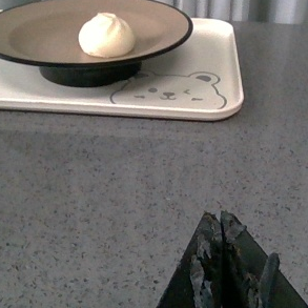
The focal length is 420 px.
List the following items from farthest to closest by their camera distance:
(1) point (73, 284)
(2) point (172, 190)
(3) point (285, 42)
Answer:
1. (3) point (285, 42)
2. (2) point (172, 190)
3. (1) point (73, 284)

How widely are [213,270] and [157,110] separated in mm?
300

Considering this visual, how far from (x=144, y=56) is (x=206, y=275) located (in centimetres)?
32.5

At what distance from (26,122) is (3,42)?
104 millimetres

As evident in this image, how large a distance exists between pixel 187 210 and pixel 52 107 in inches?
6.85

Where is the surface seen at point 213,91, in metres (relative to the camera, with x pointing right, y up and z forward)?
(0.061, 0.063, 0.422)

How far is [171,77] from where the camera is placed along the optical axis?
0.452 meters

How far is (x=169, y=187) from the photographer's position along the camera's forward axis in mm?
302

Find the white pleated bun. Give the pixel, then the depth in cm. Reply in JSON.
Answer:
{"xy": [106, 35], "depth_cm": 42.3}

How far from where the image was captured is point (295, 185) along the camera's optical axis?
304mm

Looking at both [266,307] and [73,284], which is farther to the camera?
[73,284]

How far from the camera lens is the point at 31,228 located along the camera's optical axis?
0.270 m

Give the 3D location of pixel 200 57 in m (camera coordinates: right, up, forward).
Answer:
(0.056, 0.117, 0.501)

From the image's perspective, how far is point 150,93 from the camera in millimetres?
420

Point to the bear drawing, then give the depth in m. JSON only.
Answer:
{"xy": [171, 91], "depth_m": 0.422}

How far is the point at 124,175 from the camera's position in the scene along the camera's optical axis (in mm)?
314

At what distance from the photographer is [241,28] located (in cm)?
60.6

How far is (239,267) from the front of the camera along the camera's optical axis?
7.8 cm

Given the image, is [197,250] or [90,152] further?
[90,152]
